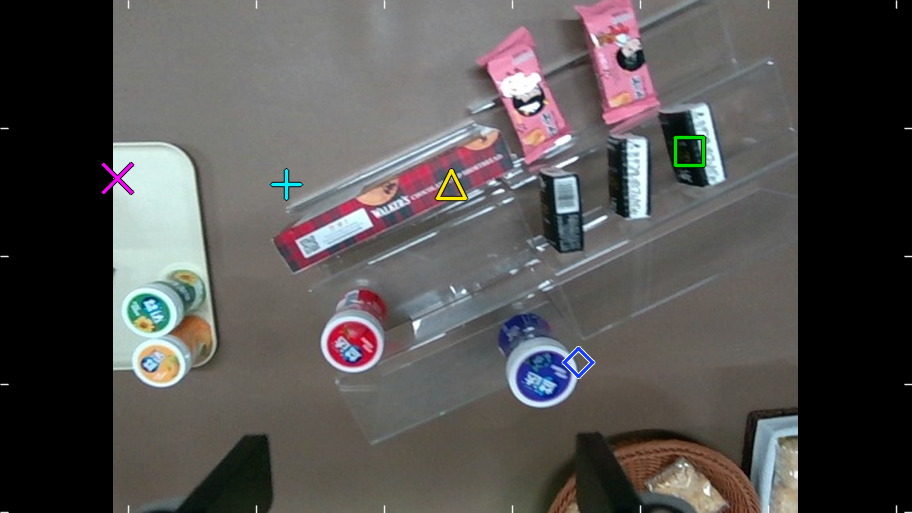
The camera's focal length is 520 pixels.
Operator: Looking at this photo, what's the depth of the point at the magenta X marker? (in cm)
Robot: 57.7 centimetres
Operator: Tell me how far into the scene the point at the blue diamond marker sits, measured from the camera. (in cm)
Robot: 66.2 centimetres
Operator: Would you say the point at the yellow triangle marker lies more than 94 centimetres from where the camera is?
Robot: No
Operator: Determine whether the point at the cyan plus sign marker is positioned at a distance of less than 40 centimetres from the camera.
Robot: No
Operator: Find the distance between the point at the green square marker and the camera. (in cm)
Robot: 47.5 centimetres
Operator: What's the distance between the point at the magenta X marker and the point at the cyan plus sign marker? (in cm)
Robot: 18.4 centimetres
